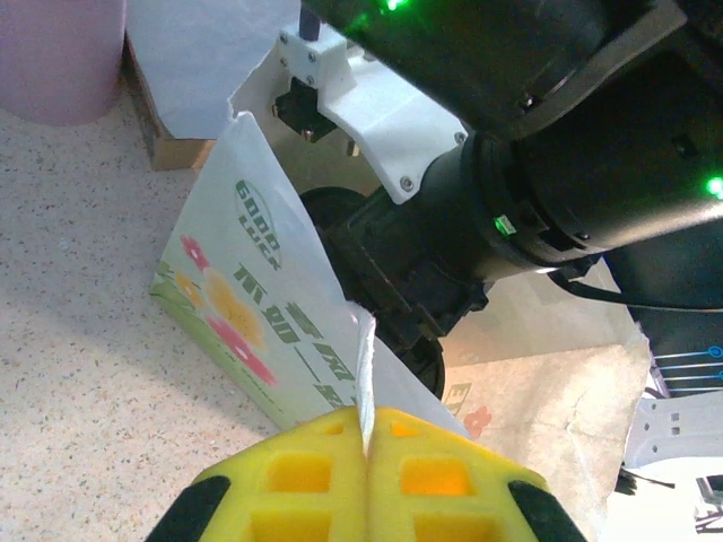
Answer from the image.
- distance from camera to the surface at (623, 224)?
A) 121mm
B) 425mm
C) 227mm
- A
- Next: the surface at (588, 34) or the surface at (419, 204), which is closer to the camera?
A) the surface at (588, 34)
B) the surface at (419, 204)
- A
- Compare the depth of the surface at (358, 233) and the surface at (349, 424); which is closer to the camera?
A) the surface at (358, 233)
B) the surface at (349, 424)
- B
